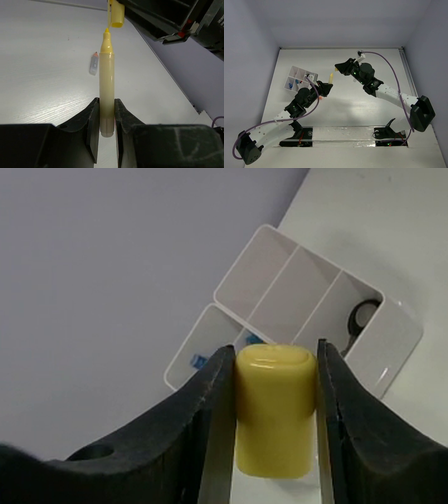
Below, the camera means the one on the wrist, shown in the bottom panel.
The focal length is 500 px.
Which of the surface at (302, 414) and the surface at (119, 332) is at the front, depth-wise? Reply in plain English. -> The surface at (302, 414), I think.
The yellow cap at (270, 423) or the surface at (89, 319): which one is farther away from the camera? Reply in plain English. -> I think the surface at (89, 319).
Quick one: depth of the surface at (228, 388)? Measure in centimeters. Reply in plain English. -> The camera is 12.0cm from the surface at (228, 388).
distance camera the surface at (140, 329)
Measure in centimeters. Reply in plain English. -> It's 69.9cm away.
